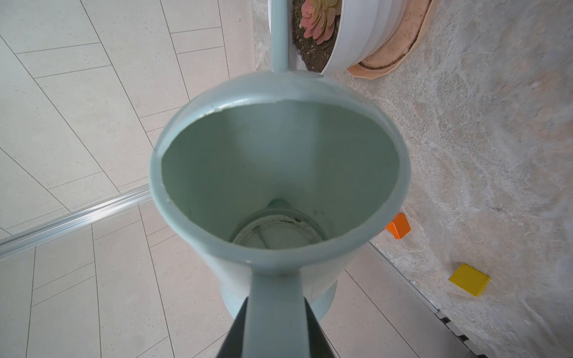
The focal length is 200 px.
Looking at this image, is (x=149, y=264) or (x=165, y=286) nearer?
(x=165, y=286)

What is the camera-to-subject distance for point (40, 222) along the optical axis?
1.518 ft

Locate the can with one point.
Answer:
(278, 173)

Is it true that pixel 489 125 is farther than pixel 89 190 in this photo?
No

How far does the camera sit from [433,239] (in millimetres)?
312

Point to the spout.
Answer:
[278, 35]

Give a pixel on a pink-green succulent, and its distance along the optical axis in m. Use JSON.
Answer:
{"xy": [319, 16], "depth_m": 0.224}

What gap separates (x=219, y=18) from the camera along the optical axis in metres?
0.48

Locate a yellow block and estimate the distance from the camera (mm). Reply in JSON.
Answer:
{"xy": [469, 279], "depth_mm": 266}

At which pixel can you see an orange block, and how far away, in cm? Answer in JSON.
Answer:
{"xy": [398, 225], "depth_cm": 32.8}

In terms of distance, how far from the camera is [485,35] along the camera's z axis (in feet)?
0.67

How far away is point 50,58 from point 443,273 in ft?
2.46

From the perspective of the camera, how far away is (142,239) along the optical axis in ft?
1.61

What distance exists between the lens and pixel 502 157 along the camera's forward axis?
22.1cm

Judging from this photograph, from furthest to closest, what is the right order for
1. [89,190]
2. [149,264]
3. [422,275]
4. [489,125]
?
[89,190]
[149,264]
[422,275]
[489,125]

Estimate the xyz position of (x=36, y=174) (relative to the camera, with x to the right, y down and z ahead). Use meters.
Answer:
(-0.544, -0.010, 0.418)

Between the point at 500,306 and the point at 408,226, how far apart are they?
0.434 feet

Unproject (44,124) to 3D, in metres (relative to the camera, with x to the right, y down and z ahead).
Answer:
(-0.484, -0.103, 0.390)

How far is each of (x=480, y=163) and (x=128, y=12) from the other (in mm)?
612

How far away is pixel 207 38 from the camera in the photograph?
489 mm

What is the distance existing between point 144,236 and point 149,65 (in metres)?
0.38

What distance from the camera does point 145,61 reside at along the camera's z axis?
1.445 feet
